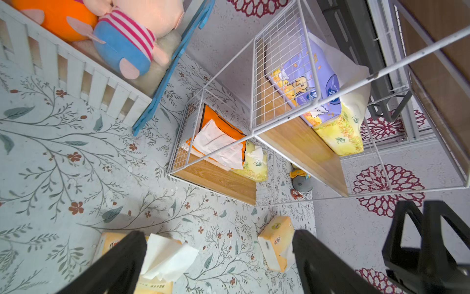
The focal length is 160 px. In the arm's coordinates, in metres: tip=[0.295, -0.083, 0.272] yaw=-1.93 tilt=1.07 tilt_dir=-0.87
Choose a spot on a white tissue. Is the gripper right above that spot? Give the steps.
White tissue: pixel (169, 258)
Going straight down, the gripper lands at: (119, 226)
Error right in the image: about 0.054 m
Error up in the image: about -0.039 m
Image right, in the arm's axes = (cos(yaw), sin(yaw)) = (cos(-1.93), sin(-1.93)) = (-0.352, -0.936)
Image up, in the arm's axes = (-sin(yaw), cos(yaw)) = (0.936, -0.352)
Move = error right * image right + error up * image up = 0.054 * (-0.352, -0.936) + (-0.039) * (0.936, -0.352) = (-0.056, -0.037) m
Target = tip + move = (0.295, -0.083) + (-0.056, -0.037) = (0.239, -0.120) m
Length of the move = sqrt((-0.056)^2 + (-0.037)^2) = 0.067 m
Lined up (within 0.02 m)? 0.067 >= 0.02, so no
